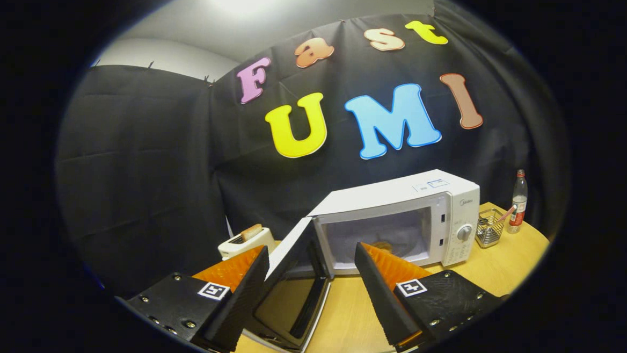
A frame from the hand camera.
Question: Can you see whether the surface at 340,257 or the surface at 369,109 is farther from the camera? Use a full sentence.
Answer: Between the surface at 340,257 and the surface at 369,109, the object deeper in the scene is the surface at 369,109.

Question: how far apart the surface at 419,249 and the surface at 340,257
Use a full sentence.
Answer: The straight-line distance between the surface at 419,249 and the surface at 340,257 is 21.3cm.

Question: Using depth, how far is the surface at 318,139 from the surface at 192,266? Use a full sentence.
Answer: The distance of the surface at 318,139 from the surface at 192,266 is about 94.2cm.

